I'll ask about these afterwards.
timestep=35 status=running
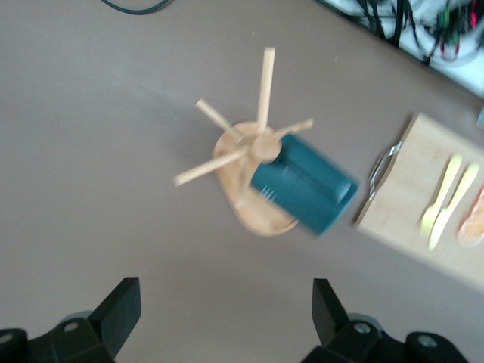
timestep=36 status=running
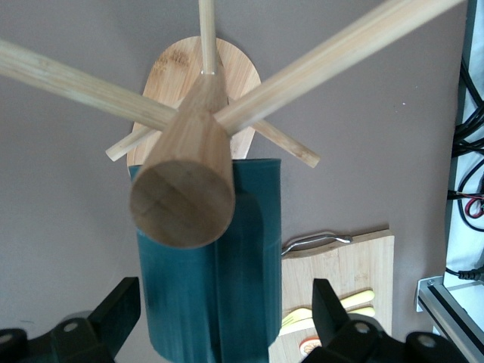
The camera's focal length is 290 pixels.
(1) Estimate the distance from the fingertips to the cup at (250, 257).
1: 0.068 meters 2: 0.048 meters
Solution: 1
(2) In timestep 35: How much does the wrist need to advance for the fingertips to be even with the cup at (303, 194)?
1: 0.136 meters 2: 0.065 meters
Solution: 1
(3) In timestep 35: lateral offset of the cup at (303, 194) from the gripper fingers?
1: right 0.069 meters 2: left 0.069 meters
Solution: 1
